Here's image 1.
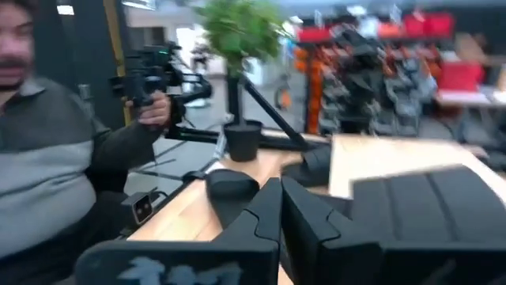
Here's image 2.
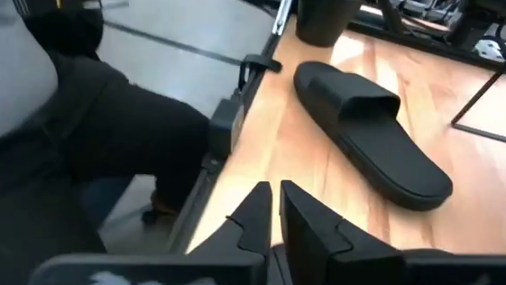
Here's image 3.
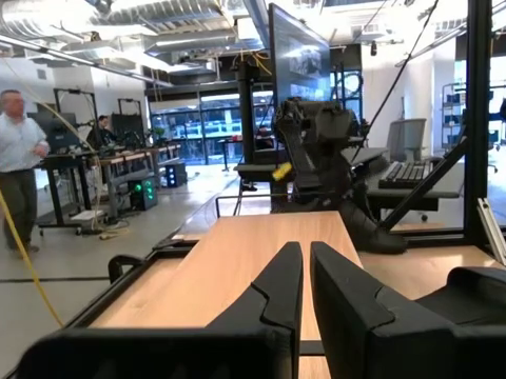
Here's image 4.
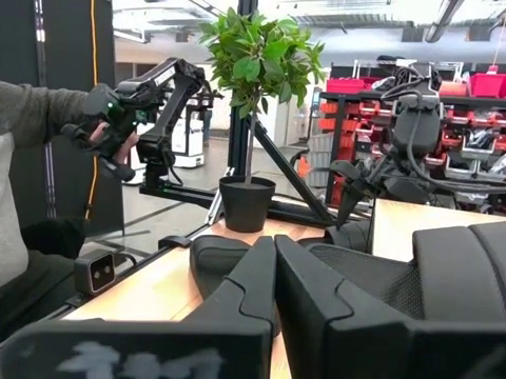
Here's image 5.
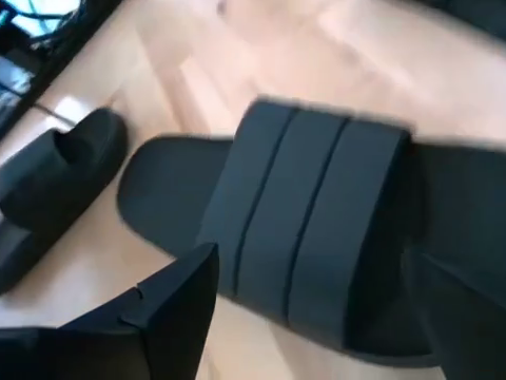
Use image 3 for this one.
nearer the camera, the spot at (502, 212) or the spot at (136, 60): The spot at (502, 212)
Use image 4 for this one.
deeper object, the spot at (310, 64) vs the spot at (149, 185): The spot at (149, 185)
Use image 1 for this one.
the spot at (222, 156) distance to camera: 2.4 ft
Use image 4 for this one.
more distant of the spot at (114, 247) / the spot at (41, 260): The spot at (114, 247)
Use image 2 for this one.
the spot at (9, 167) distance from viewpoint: 1.4 ft
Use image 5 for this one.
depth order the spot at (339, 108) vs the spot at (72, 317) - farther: The spot at (72, 317)
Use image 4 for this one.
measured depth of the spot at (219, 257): 1.5 ft
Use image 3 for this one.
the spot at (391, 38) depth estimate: 15.3 ft
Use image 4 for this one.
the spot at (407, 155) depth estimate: 1.7 ft
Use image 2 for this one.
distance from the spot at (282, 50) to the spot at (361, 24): 0.6 ft
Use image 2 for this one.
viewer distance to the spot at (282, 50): 1.6 ft
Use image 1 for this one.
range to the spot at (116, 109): 6.5 ft
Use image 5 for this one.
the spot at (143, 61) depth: 1.4 ft
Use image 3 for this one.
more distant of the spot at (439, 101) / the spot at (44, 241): The spot at (439, 101)
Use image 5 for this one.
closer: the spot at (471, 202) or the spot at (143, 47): The spot at (471, 202)
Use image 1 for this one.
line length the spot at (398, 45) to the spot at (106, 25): 6.7 ft
